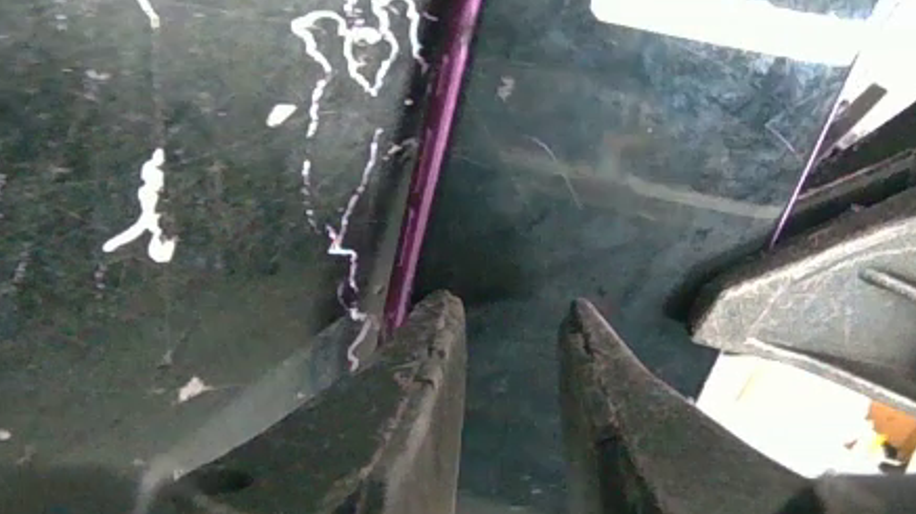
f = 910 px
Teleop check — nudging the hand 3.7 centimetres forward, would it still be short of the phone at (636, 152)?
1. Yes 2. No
2
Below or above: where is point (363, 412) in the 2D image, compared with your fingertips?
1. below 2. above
1
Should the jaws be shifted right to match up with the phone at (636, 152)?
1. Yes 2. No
1
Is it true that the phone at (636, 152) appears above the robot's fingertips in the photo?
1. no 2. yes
2
